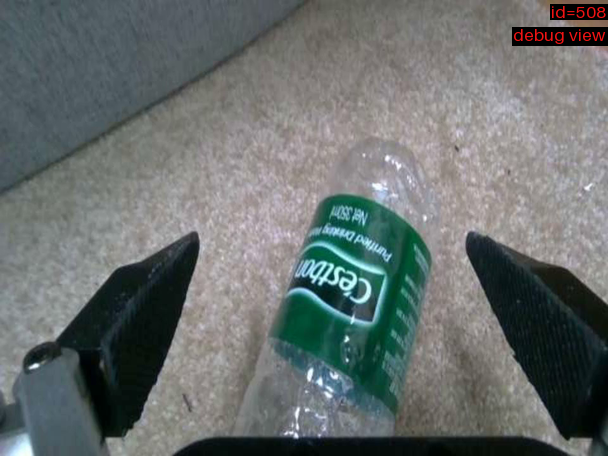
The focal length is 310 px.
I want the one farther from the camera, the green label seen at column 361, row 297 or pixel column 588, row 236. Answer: Pixel column 588, row 236
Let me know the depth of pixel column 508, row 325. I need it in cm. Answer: About 10.4 centimetres
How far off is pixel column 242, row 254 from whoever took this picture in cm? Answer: About 21.1 centimetres
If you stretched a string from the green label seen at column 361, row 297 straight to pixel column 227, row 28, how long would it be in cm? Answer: About 21.5 centimetres
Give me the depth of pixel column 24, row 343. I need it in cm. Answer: About 17.7 centimetres
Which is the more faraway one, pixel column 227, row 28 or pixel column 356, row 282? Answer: Pixel column 227, row 28
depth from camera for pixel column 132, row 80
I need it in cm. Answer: About 23.0 centimetres
